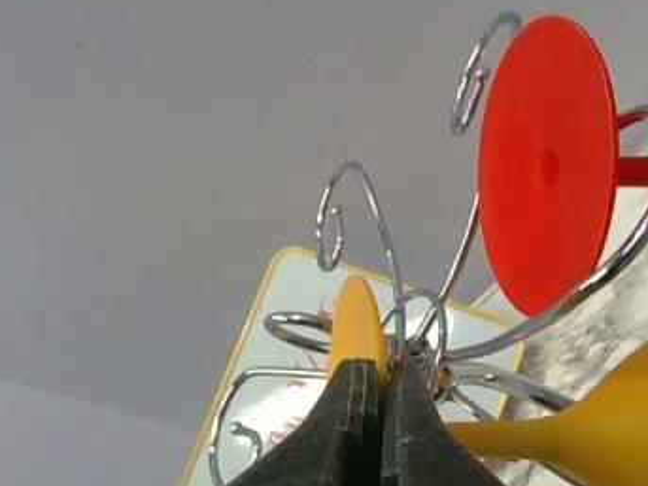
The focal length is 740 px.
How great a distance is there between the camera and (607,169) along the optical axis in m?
0.16

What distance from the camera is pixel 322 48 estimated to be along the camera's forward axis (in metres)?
0.66

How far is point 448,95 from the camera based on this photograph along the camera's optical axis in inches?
26.96

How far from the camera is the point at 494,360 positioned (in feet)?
2.32

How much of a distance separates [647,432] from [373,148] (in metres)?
0.59

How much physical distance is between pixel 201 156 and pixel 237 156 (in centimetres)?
3.5

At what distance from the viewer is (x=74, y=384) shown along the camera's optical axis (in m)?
1.04

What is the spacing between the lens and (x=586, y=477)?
165 millimetres

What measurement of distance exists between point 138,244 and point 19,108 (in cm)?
19.0

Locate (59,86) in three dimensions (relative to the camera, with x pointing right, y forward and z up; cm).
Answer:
(-23.3, 69.9, 13.9)

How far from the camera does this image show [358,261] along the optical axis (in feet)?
2.76

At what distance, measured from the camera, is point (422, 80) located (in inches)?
26.58

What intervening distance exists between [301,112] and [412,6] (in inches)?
5.72

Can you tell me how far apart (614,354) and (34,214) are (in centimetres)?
60.0

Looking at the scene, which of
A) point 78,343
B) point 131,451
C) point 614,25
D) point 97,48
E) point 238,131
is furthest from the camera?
point 131,451

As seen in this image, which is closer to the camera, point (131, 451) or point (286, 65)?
point (286, 65)

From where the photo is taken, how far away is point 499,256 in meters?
0.20

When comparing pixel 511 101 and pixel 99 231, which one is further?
pixel 99 231

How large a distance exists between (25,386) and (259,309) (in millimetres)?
449

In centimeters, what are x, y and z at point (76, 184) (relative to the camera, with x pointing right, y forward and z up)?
(-24.7, 78.3, 5.8)

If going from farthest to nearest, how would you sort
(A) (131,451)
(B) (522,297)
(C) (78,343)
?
(A) (131,451) > (C) (78,343) > (B) (522,297)

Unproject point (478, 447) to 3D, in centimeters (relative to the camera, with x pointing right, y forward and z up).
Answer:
(3.6, 16.5, -4.7)

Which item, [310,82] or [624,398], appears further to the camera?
[310,82]
